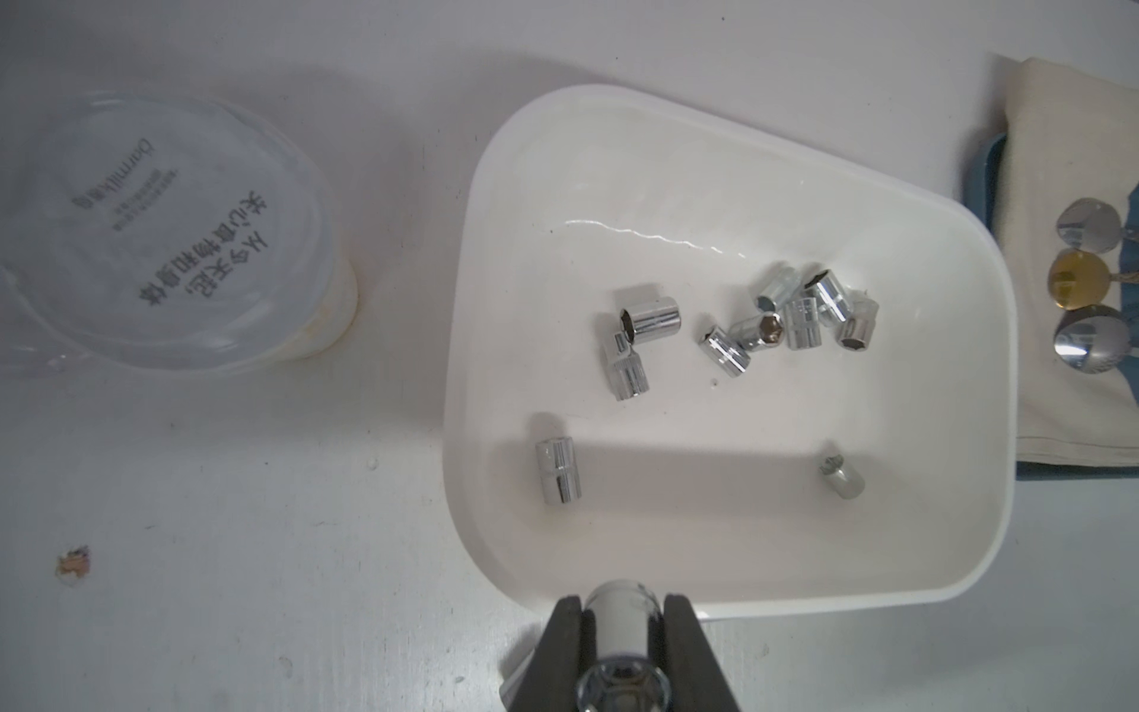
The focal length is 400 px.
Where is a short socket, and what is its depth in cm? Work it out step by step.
Location: (650, 320)
Endpoints: (623, 329), (679, 312)
Span in the image = sqrt((679 - 623)^2 + (329 - 312)^2) = 59 px
True span ≈ 3.0 cm
Depth = focal length * true span / span in the image = 400 * 3.0 / 59 = 20.3 cm
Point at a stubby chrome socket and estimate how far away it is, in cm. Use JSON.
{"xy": [555, 451], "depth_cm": 18.9}
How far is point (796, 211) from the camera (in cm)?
19.1
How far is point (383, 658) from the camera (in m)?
0.17
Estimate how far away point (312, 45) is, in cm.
17.5
